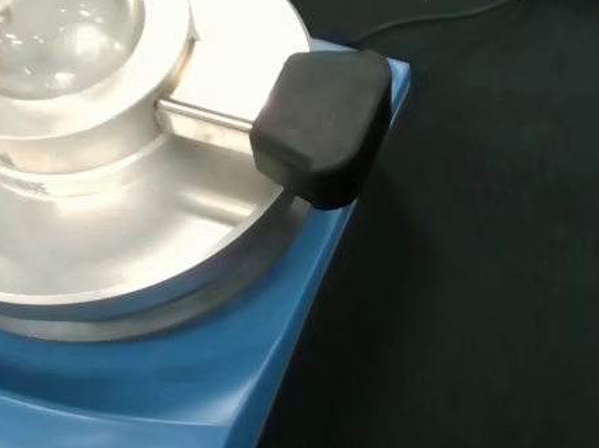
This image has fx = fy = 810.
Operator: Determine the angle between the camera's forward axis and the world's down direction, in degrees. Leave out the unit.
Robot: 33
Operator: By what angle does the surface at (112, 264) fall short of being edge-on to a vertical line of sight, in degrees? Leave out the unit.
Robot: 88
